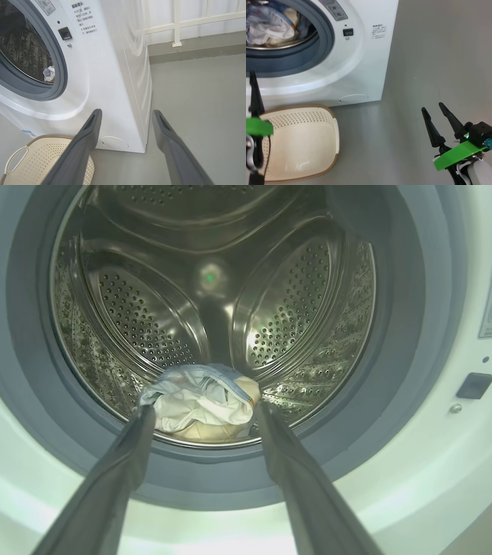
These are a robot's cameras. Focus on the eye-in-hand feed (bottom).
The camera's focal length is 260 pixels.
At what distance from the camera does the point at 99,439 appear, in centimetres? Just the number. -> 22.0
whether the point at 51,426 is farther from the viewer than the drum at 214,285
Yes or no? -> No
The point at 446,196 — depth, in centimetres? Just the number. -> 13.5
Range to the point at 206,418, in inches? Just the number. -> 12.4
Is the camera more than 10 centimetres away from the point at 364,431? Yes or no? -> Yes
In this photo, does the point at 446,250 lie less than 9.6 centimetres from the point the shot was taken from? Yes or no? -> No
